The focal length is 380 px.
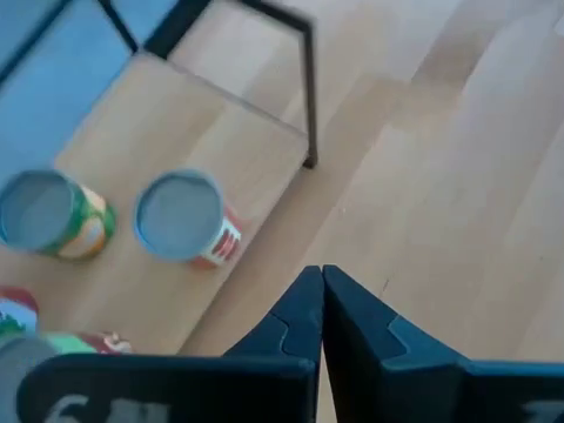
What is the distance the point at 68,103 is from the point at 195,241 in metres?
1.529

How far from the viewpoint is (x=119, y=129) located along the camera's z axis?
34.6cm

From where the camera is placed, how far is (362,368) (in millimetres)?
65

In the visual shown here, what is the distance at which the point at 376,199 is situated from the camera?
0.349 meters

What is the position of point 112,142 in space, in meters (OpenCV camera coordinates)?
(-0.154, -0.062, 0.343)

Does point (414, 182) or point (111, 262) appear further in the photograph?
point (414, 182)

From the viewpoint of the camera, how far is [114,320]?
30.0 cm

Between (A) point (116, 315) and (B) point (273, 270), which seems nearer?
(A) point (116, 315)

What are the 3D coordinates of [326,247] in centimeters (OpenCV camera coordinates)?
(3.9, 3.2, 34.2)

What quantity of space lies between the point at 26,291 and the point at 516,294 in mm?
408

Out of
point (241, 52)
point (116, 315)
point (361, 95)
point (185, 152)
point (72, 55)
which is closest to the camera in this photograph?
point (116, 315)

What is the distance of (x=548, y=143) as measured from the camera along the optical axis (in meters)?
0.348

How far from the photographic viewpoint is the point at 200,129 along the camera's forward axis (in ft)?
1.107

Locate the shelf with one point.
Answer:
[212,140]

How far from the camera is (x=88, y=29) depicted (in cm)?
158.3

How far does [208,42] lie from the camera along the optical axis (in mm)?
416

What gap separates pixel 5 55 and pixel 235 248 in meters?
1.849

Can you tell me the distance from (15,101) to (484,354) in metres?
1.824
